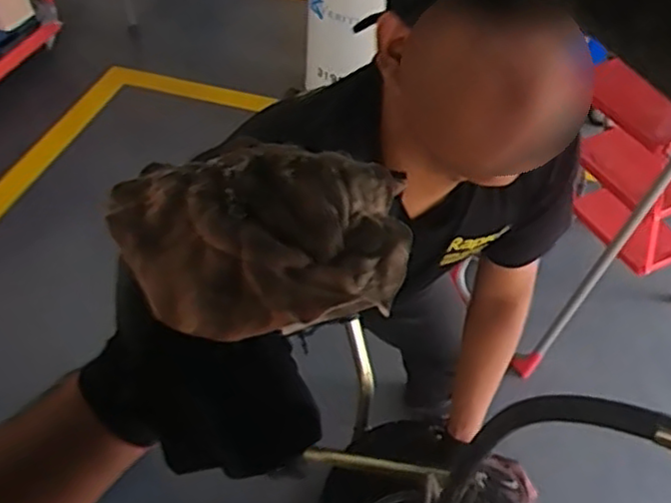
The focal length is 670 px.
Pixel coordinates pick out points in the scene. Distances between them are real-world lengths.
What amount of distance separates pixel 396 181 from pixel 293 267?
0.285 feet

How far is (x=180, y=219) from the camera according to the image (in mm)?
372

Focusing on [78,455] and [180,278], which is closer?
[180,278]

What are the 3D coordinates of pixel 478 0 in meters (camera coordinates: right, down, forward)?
(0.119, -0.208, 0.556)

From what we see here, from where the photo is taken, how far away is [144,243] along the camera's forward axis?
0.364 m

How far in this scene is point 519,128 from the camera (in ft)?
1.933

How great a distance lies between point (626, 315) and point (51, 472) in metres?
1.951

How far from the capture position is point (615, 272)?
6.384 ft

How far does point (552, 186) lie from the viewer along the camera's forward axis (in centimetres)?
81.3

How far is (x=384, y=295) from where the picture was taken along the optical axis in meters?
0.388

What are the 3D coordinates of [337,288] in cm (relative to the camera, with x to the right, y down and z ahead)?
(0.1, 2.0, 36.7)

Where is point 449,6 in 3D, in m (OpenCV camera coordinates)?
(0.097, -0.207, 0.568)

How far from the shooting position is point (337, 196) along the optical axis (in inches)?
15.08

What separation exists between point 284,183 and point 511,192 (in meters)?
0.481

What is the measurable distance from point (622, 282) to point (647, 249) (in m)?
0.236

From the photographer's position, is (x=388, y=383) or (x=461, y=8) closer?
(x=461, y=8)

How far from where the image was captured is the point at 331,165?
39.8 cm

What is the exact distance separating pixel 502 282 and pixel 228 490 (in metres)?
0.936

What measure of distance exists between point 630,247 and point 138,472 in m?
1.348

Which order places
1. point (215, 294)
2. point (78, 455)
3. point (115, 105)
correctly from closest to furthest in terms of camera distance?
point (215, 294), point (78, 455), point (115, 105)

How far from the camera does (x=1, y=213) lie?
2.621m

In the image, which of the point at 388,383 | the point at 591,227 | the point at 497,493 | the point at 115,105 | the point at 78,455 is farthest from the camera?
the point at 115,105

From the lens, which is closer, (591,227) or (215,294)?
(215,294)
